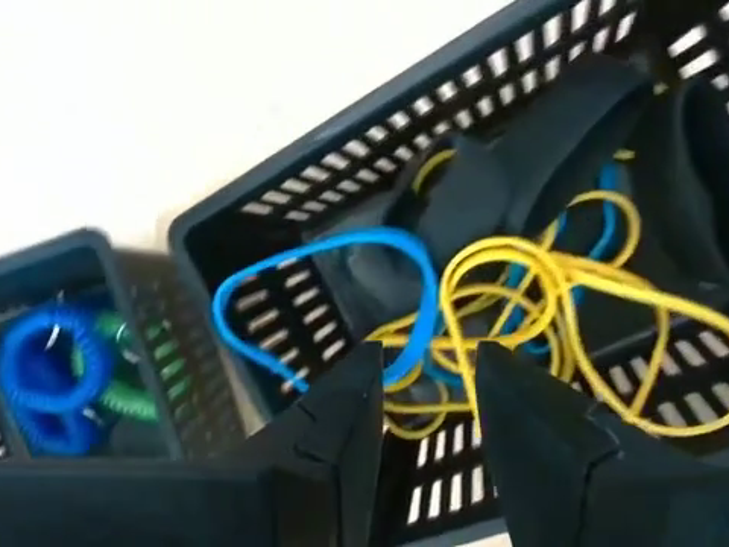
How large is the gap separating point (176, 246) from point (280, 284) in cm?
3.7

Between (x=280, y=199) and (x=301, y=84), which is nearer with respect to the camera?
(x=280, y=199)

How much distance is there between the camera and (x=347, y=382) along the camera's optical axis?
8.2 cm

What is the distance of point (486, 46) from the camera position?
10.8cm

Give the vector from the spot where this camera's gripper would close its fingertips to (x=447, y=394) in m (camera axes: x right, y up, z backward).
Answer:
(0.015, -0.022, -0.061)

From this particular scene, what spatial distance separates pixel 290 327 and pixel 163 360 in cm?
4.1

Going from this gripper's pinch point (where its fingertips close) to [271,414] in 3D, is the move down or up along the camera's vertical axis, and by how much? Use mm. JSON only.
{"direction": "down", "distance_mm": 20}

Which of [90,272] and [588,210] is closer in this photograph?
[588,210]

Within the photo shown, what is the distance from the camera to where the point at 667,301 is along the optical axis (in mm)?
118

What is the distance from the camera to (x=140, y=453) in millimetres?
221

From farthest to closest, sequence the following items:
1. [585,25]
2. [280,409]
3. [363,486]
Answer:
[280,409] > [585,25] > [363,486]

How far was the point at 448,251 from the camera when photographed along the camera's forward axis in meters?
0.14

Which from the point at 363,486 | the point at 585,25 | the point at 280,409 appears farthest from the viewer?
the point at 280,409

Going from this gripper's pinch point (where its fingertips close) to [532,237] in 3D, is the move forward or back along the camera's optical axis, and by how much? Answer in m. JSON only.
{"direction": "forward", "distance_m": 0.026}

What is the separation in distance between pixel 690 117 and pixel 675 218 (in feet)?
0.09

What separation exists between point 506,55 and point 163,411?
0.455ft

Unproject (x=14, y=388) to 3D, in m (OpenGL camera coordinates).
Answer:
(-0.148, -0.048, -0.210)

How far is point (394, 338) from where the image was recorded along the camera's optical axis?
0.16 metres

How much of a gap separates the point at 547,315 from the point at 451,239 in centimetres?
3.5

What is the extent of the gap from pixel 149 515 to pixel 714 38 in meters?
0.15

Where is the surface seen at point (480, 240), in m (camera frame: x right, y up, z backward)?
(0.032, 0.009, -0.134)

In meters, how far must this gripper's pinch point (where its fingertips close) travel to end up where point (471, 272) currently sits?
0.05

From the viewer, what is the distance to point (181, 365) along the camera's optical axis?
168 mm

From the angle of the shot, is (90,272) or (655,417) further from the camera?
(90,272)

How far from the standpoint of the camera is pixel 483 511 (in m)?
0.13

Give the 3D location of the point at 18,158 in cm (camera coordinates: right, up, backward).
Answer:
(-14.9, 4.9, -21.6)

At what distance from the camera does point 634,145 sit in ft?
0.46
